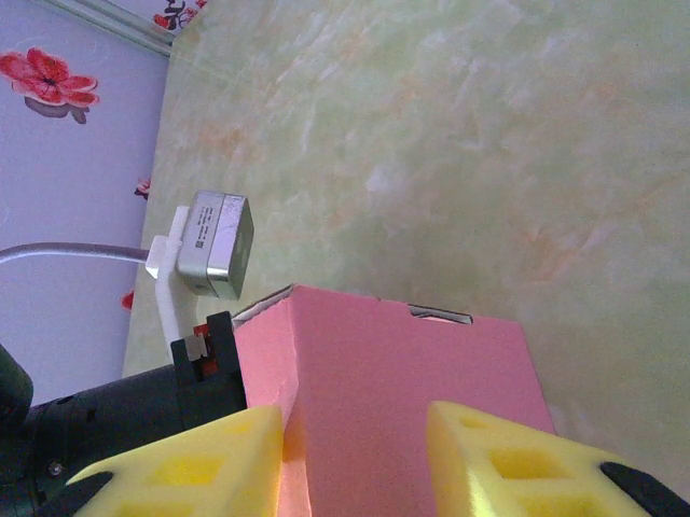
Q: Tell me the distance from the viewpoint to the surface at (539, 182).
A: 19.0 cm
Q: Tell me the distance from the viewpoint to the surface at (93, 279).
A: 60.3 cm
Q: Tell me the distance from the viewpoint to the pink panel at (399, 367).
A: 11.8 cm
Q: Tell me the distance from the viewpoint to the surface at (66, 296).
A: 58.1 cm
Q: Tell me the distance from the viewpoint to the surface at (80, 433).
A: 15.2 cm
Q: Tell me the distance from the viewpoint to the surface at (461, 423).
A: 7.9 cm
